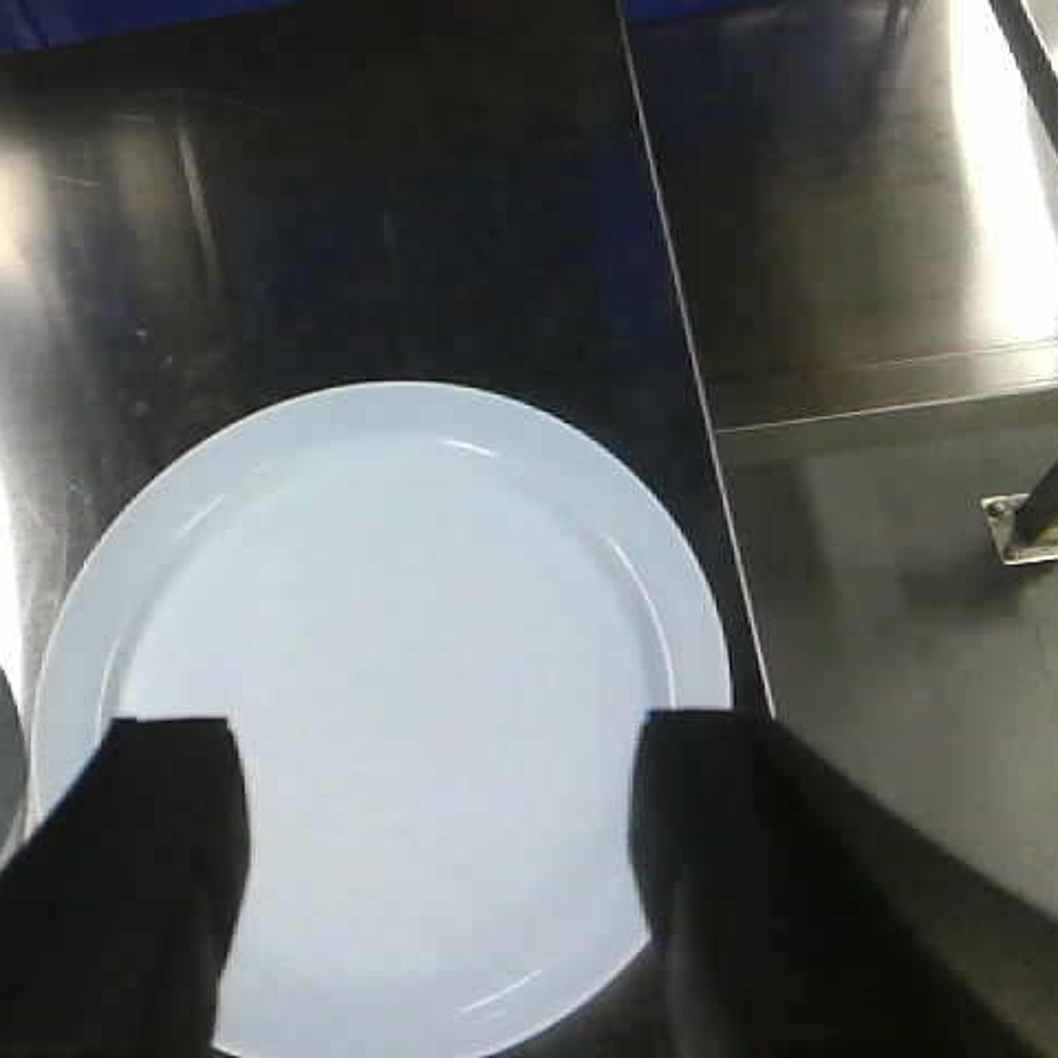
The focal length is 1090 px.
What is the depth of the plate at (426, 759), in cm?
29.8
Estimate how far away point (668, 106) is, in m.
0.985
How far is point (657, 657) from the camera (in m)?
0.294
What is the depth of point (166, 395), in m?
0.369
